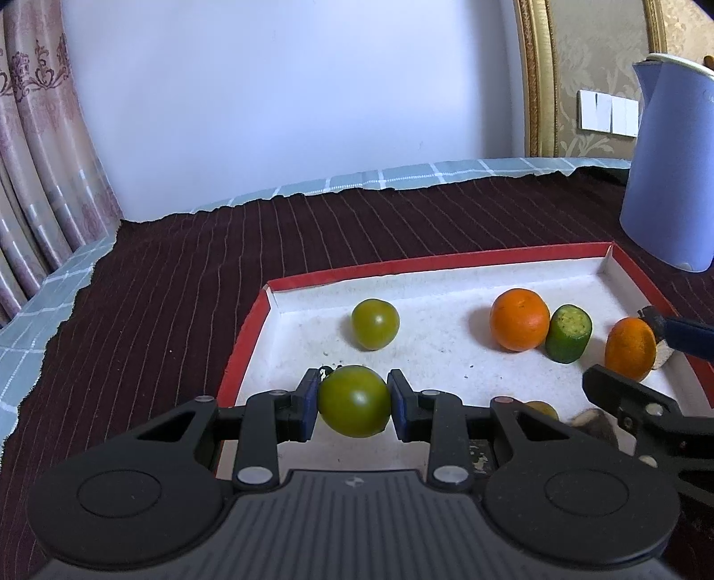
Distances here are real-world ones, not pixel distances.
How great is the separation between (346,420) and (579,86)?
2.462ft

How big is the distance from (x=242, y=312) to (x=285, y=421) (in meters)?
0.21

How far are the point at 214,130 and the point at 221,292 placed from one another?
0.63m

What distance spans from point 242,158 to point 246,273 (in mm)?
576

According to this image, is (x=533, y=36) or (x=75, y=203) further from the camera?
(x=75, y=203)

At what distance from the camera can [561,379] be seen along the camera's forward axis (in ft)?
0.60

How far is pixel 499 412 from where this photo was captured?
0.08 m

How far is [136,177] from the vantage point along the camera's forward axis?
81.8 cm

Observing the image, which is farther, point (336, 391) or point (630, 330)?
point (630, 330)

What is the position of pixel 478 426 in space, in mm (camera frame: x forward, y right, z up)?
(88, 36, -38)

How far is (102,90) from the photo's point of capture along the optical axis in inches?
24.77

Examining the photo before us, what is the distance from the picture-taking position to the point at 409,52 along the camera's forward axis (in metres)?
0.57

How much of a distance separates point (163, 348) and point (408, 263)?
23.0 centimetres

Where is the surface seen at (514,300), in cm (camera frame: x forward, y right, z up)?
(19.7, 10.3, -0.2)

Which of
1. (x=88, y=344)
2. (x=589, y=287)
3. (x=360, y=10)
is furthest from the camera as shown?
(x=360, y=10)

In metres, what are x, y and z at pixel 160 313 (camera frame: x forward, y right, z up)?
(0.314, -0.206, -0.018)

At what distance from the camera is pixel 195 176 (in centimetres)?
81.6

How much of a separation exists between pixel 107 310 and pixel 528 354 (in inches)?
17.87

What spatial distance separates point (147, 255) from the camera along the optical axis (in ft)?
1.42

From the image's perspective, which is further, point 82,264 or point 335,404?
point 82,264

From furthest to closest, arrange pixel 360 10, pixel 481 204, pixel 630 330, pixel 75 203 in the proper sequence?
pixel 75 203 → pixel 360 10 → pixel 481 204 → pixel 630 330

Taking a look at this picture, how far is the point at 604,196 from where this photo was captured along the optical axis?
0.36 meters

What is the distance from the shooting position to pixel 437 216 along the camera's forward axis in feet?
1.22
